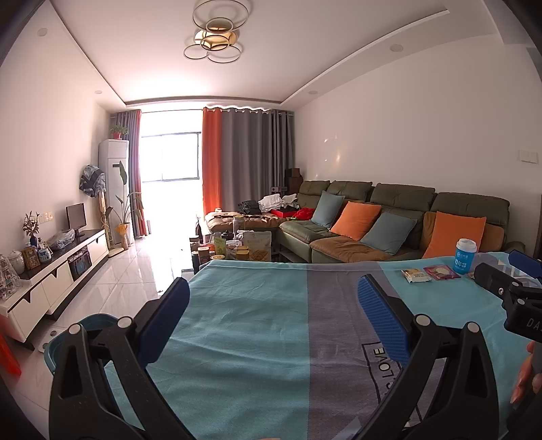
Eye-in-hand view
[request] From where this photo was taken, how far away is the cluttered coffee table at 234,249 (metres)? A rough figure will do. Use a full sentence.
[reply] From where the picture was taken, the cluttered coffee table at 234,249 is about 1.1 meters away.
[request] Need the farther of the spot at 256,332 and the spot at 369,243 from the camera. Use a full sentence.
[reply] Of the pair the spot at 256,332 and the spot at 369,243, the one farther out is the spot at 369,243.
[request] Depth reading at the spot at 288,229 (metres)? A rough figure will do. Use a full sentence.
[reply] Along the camera's viewing axis, the spot at 288,229 is 2.0 meters out.
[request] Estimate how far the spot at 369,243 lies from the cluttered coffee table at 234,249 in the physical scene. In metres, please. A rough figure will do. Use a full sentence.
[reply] The vector from the cluttered coffee table at 234,249 to the spot at 369,243 has a length of 1.0 meters.
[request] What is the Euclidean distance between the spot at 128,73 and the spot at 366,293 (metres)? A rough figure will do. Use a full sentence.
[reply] As the crow flies, the spot at 128,73 to the spot at 366,293 is 3.0 meters.
